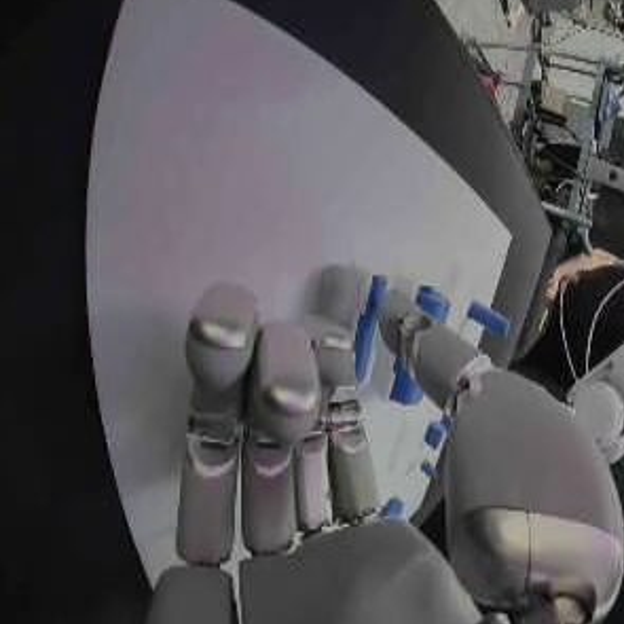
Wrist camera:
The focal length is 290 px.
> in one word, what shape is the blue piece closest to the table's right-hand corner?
rectangular
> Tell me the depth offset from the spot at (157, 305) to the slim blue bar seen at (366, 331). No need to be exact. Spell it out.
five centimetres
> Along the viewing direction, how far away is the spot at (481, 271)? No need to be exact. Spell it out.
twenty-five centimetres
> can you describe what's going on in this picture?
a grey robot hand with jointed fingers is reaching over a pale tabletop. several small blue pieces are scattered near its thumb and fingers. there's a cluttered area with metal framing in the background at the upper right.
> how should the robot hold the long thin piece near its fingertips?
pinch it gently between thumb and finger
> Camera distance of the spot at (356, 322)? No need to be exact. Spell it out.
sixteen centimetres
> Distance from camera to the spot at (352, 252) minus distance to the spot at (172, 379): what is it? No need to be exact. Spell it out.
four centimetres
